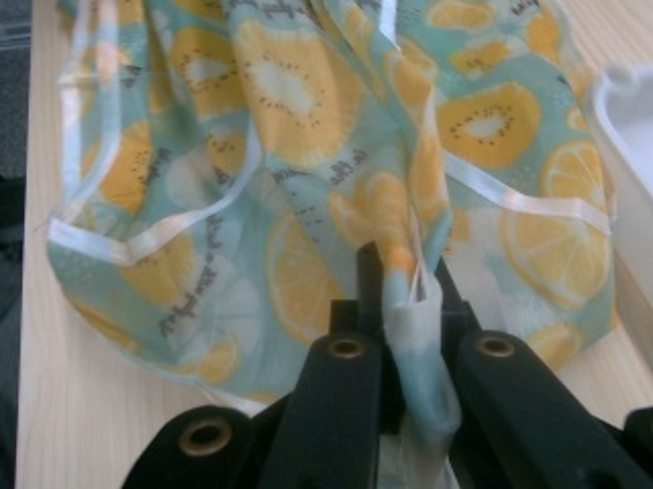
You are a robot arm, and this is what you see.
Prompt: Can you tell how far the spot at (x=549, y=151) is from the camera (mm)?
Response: The depth is 164 mm.

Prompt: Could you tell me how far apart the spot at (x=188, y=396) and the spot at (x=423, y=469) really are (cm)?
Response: Best guess: 11.5 cm.

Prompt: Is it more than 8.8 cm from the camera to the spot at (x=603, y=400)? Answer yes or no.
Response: yes

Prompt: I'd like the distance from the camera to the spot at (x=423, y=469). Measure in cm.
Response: The spot at (x=423, y=469) sits about 7.3 cm away.

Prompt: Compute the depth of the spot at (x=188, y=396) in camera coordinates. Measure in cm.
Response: It's 16.5 cm away.

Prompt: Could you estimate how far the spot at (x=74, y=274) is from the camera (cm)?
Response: Maybe 14.6 cm.

